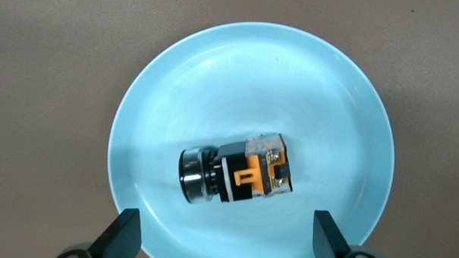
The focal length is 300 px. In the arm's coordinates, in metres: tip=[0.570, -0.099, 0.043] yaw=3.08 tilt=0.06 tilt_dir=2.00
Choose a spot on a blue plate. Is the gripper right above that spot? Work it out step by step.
Blue plate: pixel (250, 67)
Spot straight below the gripper: (229, 191)
Gap right in the picture ≈ 0.018 m
Gap up in the picture ≈ 0.089 m
Picture right, in the arm's axes = (cos(yaw), sin(yaw)) = (cos(3.08), sin(3.08)) = (-0.998, 0.062)
Picture up, in the arm's axes = (-sin(yaw), cos(yaw)) = (-0.062, -0.998)
Move = gap right × picture right + gap up × picture up = 0.018 × (-0.998, 0.062) + 0.089 × (-0.062, -0.998) = (-0.023, -0.088) m
Goal = tip + move = (0.570, -0.099) + (-0.023, -0.088) = (0.547, -0.187) m
Distance to move = √((-0.023)² + (-0.088)²) = 0.091 m
Lined up (within 0.02 m)? 0.091 ≥ 0.02, so no
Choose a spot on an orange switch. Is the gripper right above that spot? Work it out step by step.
Orange switch: pixel (237, 173)
Spot straight below the gripper: (229, 191)
Gap right in the picture ≈ 0.007 m
Gap up in the picture ≈ 0.028 m
Picture right, in the arm's axes = (cos(yaw), sin(yaw)) = (cos(3.08), sin(3.08)) = (-0.998, 0.062)
Picture up, in the arm's axes = (-sin(yaw), cos(yaw)) = (-0.062, -0.998)
Move = gap right × picture right + gap up × picture up = 0.007 × (-0.998, 0.062) + 0.028 × (-0.062, -0.998) = (-0.009, -0.028) m
Goal = tip + move = (0.570, -0.099) + (-0.009, -0.028) = (0.561, -0.127) m
Distance to move = √((-0.009)² + (-0.028)²) = 0.029 m
Lined up (within 0.02 m)? 0.029 ≥ 0.02, so no
